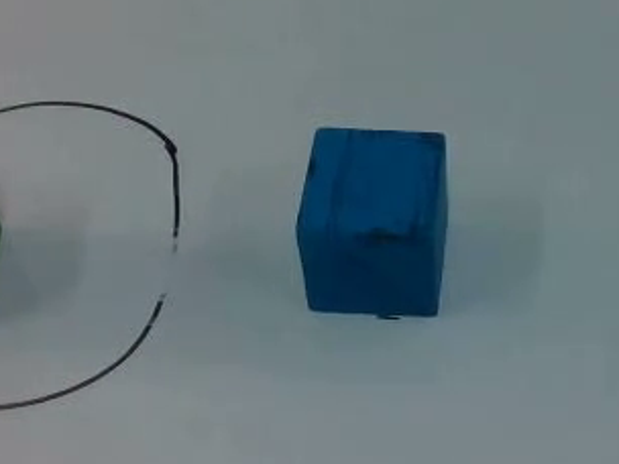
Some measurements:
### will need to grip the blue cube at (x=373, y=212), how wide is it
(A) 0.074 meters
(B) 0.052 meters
(B)

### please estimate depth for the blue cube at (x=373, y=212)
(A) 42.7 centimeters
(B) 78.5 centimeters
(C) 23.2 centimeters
(A)

